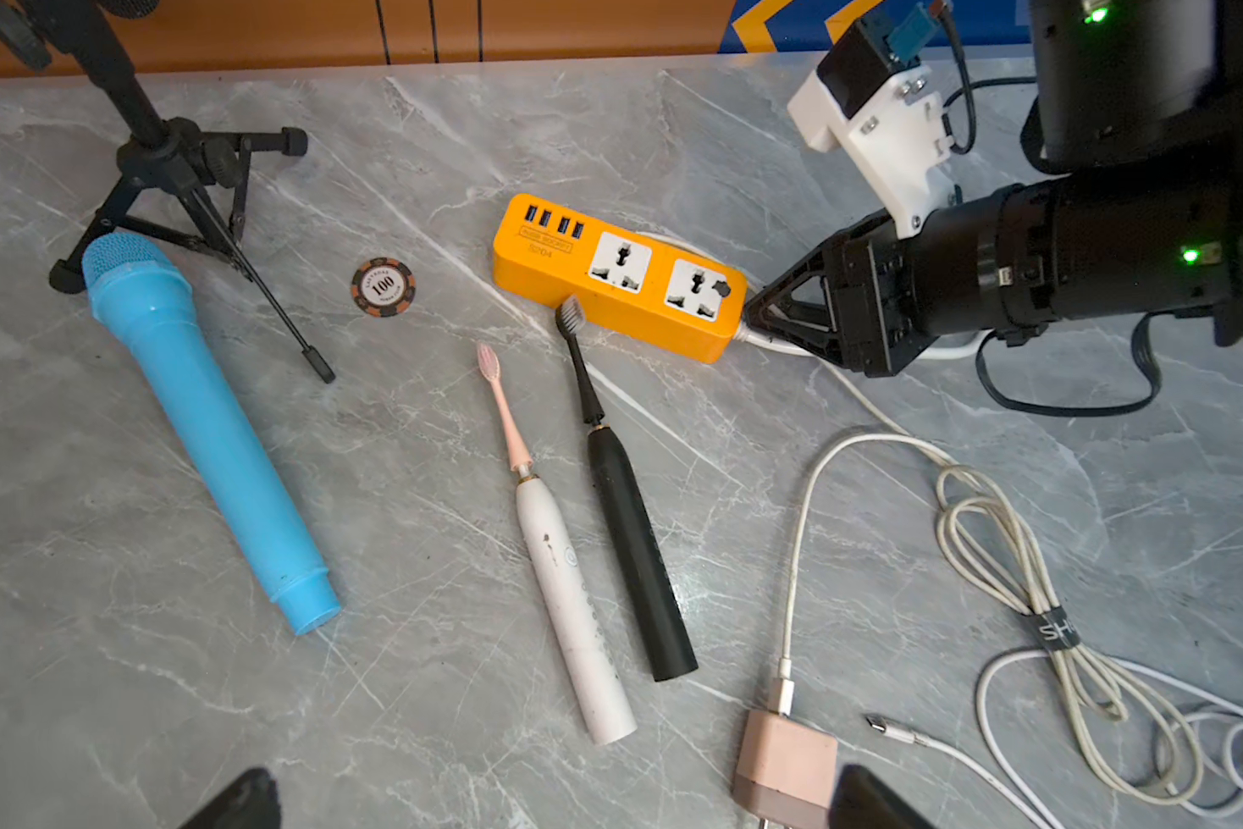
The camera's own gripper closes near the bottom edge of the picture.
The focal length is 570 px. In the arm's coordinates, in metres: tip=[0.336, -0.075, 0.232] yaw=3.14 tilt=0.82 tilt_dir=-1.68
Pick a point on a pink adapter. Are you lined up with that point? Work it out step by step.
Pink adapter: at (785, 774)
Where the gripper would land, going straight down: (514, 726)
Error right in the image ~ 0.133 m
Error up in the image ~ -0.022 m
Image right, in the arm's axes = (cos(yaw), sin(yaw)) = (cos(3.14), sin(3.14)) = (-1.000, 0.002)
Image up, in the arm's axes = (-sin(yaw), cos(yaw)) = (-0.002, -1.000)
Move = error right * image right + error up * image up = 0.133 * (-1.000, 0.002) + (-0.022) * (-0.002, -1.000) = (-0.133, 0.022) m
Target = tip + move = (0.336, -0.075) + (-0.133, 0.022) = (0.203, -0.053) m
Distance to move = sqrt((-0.133)**2 + 0.022**2) = 0.135 m
Lined up (within 0.02 m)? 0.135 >= 0.02, so no
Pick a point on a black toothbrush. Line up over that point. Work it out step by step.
Black toothbrush: at (636, 549)
Where the gripper would land, going straight down: (514, 726)
Error right in the image ~ 0.065 m
Error up in the image ~ 0.084 m
Image right, in the arm's axes = (cos(yaw), sin(yaw)) = (cos(3.14), sin(3.14)) = (-1.000, 0.002)
Image up, in the arm's axes = (-sin(yaw), cos(yaw)) = (-0.002, -1.000)
Move = error right * image right + error up * image up = 0.065 * (-1.000, 0.002) + 0.084 * (-0.002, -1.000) = (-0.065, -0.084) m
Target = tip + move = (0.336, -0.075) + (-0.065, -0.084) = (0.271, -0.159) m
Distance to move = sqrt((-0.065)**2 + (-0.084)**2) = 0.106 m
Lined up before the move (within 0.02 m)? 0.106 >= 0.02, so no
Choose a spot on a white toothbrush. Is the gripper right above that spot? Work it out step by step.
White toothbrush: at (566, 594)
Where the gripper would land, going straight down: (514, 726)
Error right in the image ~ 0.025 m
Error up in the image ~ 0.061 m
Image right, in the arm's axes = (cos(yaw), sin(yaw)) = (cos(3.14), sin(3.14)) = (-1.000, 0.002)
Image up, in the arm's axes = (-sin(yaw), cos(yaw)) = (-0.002, -1.000)
Move = error right * image right + error up * image up = 0.025 * (-1.000, 0.002) + 0.061 * (-0.002, -1.000) = (-0.025, -0.061) m
Target = tip + move = (0.336, -0.075) + (-0.025, -0.061) = (0.311, -0.136) m
Distance to move = sqrt((-0.025)**2 + (-0.061)**2) = 0.066 m
Lined up (within 0.02 m)? 0.066 >= 0.02, so no
